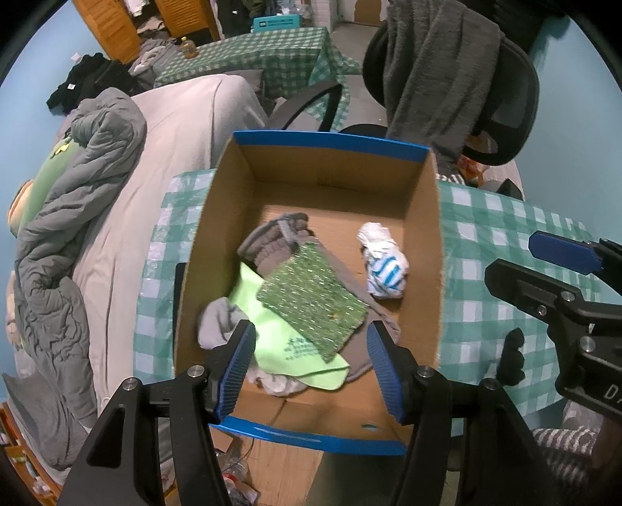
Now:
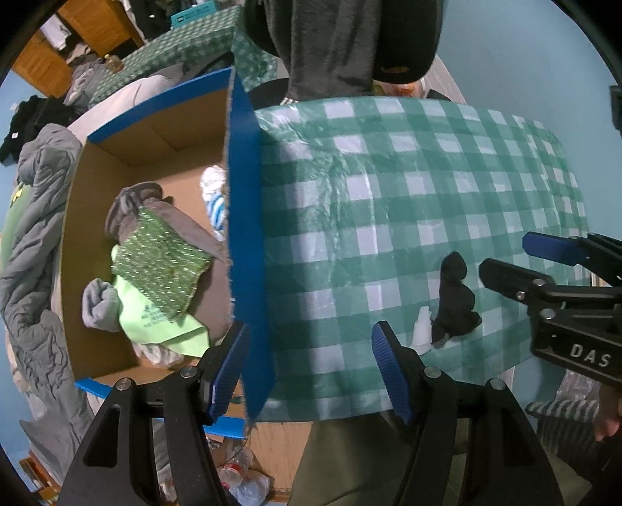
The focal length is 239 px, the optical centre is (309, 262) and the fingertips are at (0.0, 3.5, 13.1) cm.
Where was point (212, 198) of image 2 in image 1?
[384, 257]
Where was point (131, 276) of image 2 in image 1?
[284, 308]
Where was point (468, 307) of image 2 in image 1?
[518, 366]
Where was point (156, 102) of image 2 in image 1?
[329, 139]
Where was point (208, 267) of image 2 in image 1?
[366, 316]
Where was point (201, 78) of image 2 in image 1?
[392, 143]
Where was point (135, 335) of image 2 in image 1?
[268, 365]
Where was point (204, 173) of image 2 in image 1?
[368, 227]
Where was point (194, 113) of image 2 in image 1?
[368, 165]
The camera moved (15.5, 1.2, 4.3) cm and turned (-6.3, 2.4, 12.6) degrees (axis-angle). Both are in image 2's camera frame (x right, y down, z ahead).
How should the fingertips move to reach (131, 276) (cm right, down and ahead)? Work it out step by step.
Match in image 1: (284, 308)
Lens distortion: too large to triangulate
Depth by eye: about 19.3 cm
Right of the camera: about -18.1 cm
Down from the camera: about 1.5 cm
Offset = (right, down, depth) - fingertips = (-18.1, 1.5, 19.3) - (0.0, 3.5, 13.1) = (-18.1, -2.0, 6.2) cm
Between the fingers? no
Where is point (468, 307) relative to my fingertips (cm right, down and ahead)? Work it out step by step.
Match in image 1: (518, 366)
Lens distortion: too large to triangulate
Depth by eye: about 19.0 cm
Right of the camera: about 15.3 cm
Down from the camera: about 4.3 cm
Offset = (right, down, depth) - fingertips = (15.3, 4.3, 19.0) - (0.0, 3.5, 13.1) = (15.3, 0.8, 5.9) cm
Between the fingers? no
